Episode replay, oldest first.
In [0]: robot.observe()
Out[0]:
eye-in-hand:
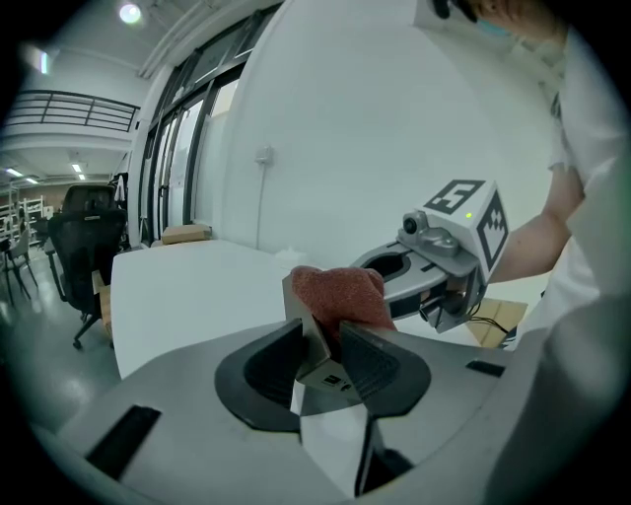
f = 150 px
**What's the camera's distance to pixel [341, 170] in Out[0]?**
58.4 cm

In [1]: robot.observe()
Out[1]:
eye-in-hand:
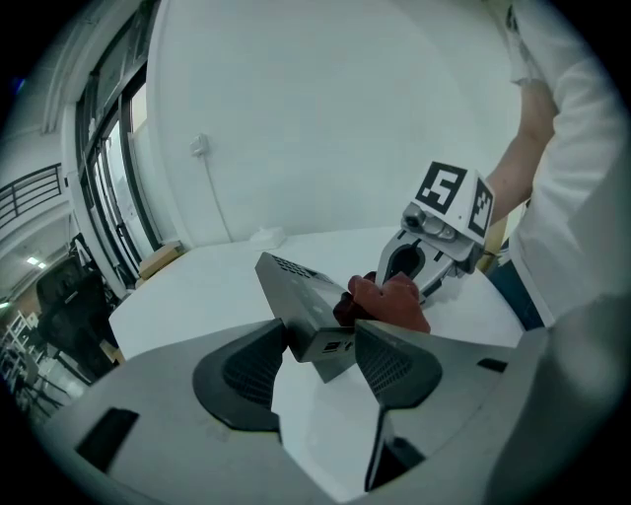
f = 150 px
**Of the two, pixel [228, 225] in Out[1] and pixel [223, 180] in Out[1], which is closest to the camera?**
Pixel [223, 180] in Out[1]

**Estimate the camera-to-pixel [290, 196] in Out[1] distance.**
59.1 cm

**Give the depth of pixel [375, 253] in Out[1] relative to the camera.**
36.6 cm

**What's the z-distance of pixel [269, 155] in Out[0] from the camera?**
68.1 cm

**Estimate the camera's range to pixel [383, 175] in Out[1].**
50.3 cm

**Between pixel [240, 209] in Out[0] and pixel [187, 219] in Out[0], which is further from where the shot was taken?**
Pixel [187, 219] in Out[0]

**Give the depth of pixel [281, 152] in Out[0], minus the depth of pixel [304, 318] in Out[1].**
56.8 cm

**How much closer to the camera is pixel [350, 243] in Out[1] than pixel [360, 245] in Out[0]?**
15.8 cm

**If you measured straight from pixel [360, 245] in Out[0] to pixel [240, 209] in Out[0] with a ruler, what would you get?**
68.9 cm

